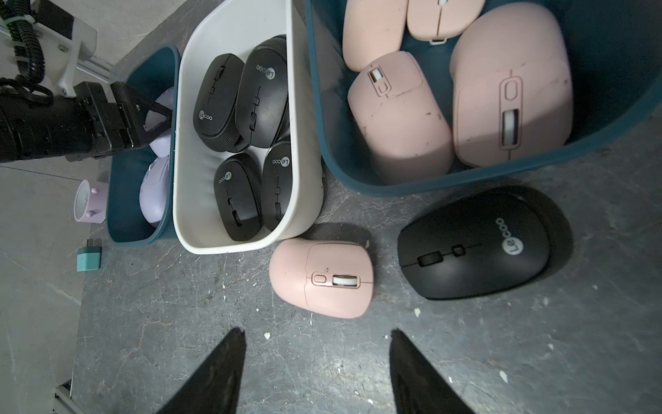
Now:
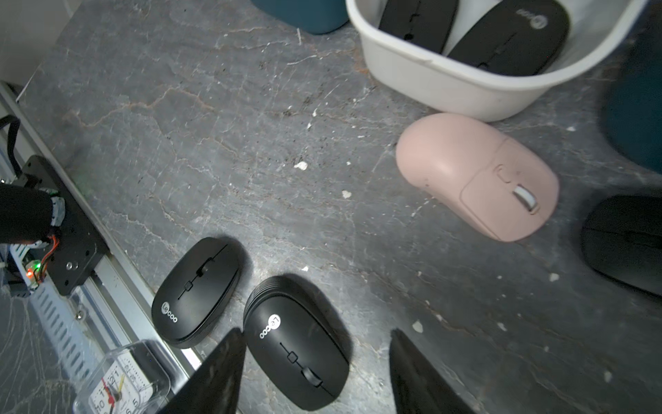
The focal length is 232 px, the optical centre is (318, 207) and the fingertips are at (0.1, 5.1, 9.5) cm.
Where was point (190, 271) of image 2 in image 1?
out of view
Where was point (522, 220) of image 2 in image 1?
[357, 296]
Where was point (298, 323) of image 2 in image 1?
out of view
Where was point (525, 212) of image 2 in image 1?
[353, 290]
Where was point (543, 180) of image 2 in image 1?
[350, 258]
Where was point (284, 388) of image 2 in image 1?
out of view
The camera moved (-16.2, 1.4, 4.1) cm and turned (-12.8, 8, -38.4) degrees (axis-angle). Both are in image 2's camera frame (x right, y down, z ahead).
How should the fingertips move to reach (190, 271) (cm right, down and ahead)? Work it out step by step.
In image 1: out of view, so can't triangulate
Estimated depth ≈ 20.7 cm
Right of the camera ≈ -11.4 cm
Down from the camera ≈ 5.3 cm
Offset = (right, down, depth) − fingertips = (-11.4, 5.3, 20.7) − (0.1, 5.1, 9.5) = (-11.5, 0.2, 11.2) cm
Would closing now pinch that exact spot? no
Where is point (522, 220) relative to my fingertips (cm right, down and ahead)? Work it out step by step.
In image 1: (357, 296)
Lens distortion: small
With the camera's turn undone = (357, 296) rotated by (12.8, -8, 38.4) degrees = (282, 238)
Parallax in x = 282 − 522 = -240 px
Pixels from centre = 282 − 318 = -36 px
Depth = (focal length × move right − pixels from centre × move ahead) ÷ parallax = (232 × (-16.2) − (-36) × 4.1) ÷ (-240) = (-3758.4 − (-147.6)) ÷ (-240) = -3610.8 ÷ (-240) = 15.0 cm
Right of the camera = (x − centre x) × depth ÷ focal length = (522 − 318) × 15.0 ÷ 232 = 13.2 cm
Down from the camera = (y − centre y) × depth ÷ focal length = (220 − 207) × 15.0 ÷ 232 = 0.8 cm
Offset = (right, down, depth) − fingertips = (13.2, 0.8, 15.0) − (0.1, 5.1, 9.5) = (13.1, -4.3, 5.5) cm
Would closing now pinch that exact spot? no
